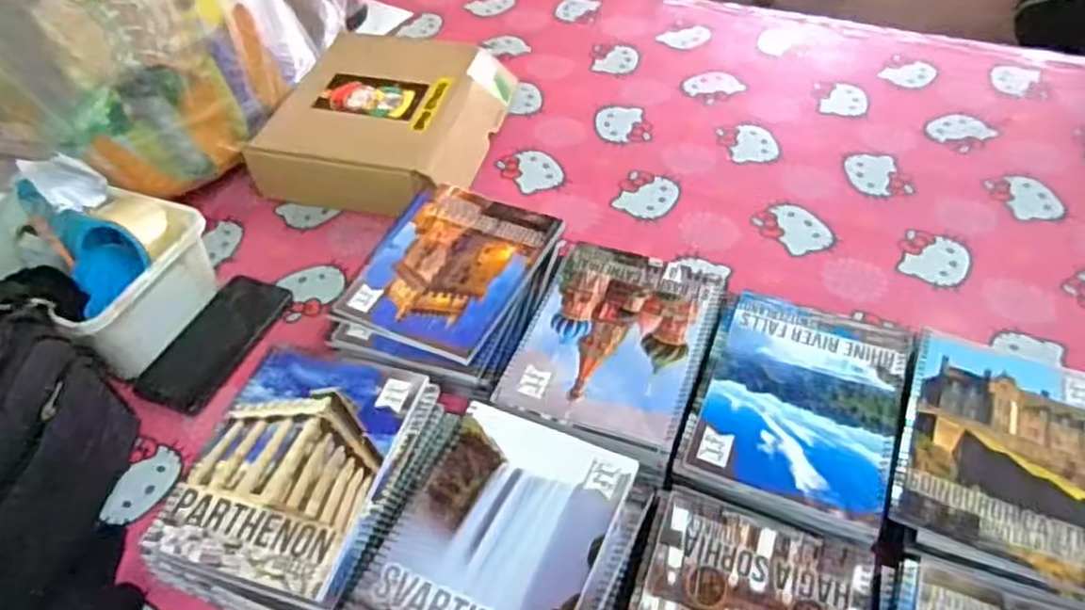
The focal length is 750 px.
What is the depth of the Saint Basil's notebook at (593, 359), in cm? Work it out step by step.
Endpoints: (637, 254), (580, 428)
True span ≈ 16.3 cm
Span in the image = sqrt((637 - 580)^2 + (428 - 254)^2) = 183 px
Depth = focal length * true span / span in the image = 750 * 16.3 / 183 = 66.8 cm
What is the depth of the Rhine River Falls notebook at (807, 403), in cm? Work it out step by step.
Endpoints: (836, 315), (775, 517)
True span ≈ 17.5 cm
Span in the image = sqrt((836 - 775)^2 + (517 - 315)^2) = 211 px
Depth = focal length * true span / span in the image = 750 * 17.5 / 211 = 62.2 cm
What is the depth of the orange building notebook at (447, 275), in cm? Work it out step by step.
Endpoints: (332, 313), (562, 223)
True span ≈ 24.0 cm
Span in the image = sqrt((562 - 332)^2 + (313 - 223)^2) = 247 px
Depth = focal length * true span / span in the image = 750 * 24.0 / 247 = 72.9 cm
